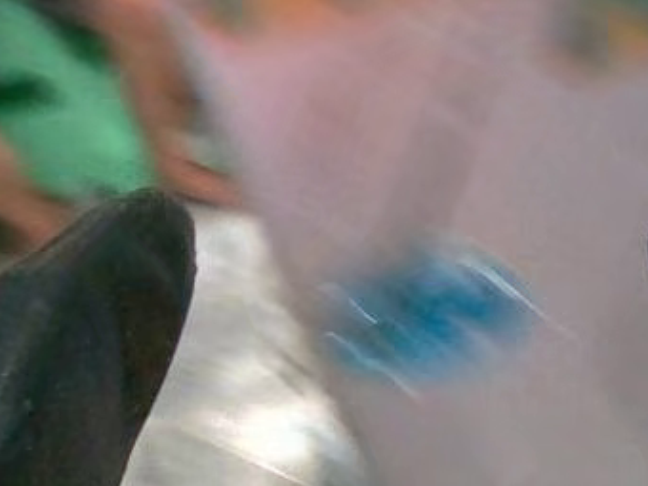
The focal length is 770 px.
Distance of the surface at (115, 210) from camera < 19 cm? Yes
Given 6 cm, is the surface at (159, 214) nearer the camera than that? No
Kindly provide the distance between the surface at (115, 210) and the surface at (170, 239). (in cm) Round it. 1 cm
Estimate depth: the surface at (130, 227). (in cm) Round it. 9 cm
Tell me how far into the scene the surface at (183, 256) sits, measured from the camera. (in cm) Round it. 10 cm
